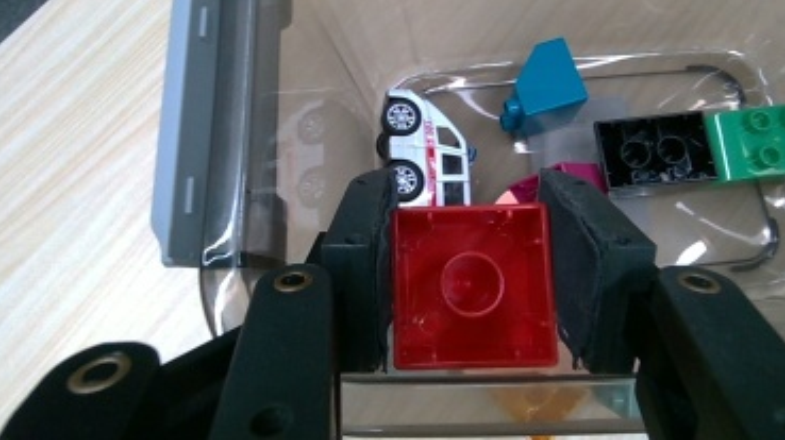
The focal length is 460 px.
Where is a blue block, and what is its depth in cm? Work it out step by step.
Pixel: (549, 83)
Edge pixels: (505, 103), (578, 72)
Span in the image = sqrt((578 - 505)^2 + (103 - 72)^2) = 79 px
Real span: about 3.4 cm
Depth = focal length * real span / span in the image = 460 * 3.4 / 79 = 19.8 cm
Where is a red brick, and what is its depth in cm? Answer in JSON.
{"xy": [471, 285], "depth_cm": 8.8}
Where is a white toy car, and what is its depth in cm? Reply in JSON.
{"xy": [428, 147], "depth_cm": 19.2}
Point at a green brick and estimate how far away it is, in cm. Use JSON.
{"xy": [764, 143], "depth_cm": 20.3}
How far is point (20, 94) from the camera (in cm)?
26.4
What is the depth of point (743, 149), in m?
0.204
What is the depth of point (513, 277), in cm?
8.9
